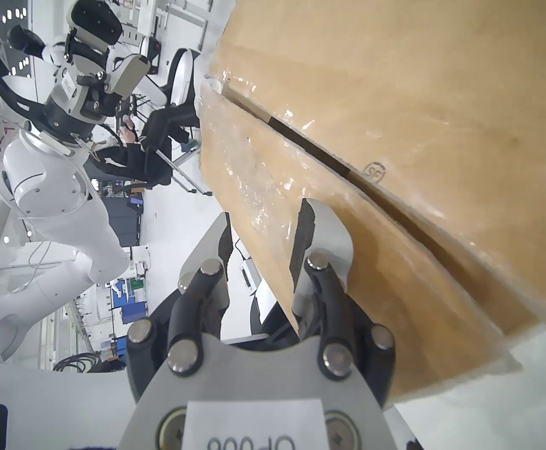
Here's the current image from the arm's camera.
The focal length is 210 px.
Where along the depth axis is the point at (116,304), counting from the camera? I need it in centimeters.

502.8 centimeters

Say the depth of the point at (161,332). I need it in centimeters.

6.7 centimeters

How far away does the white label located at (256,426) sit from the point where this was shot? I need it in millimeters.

42 millimeters

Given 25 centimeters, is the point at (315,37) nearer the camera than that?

Yep

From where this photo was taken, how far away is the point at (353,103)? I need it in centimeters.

9.6 centimeters

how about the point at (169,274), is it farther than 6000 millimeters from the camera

Nope

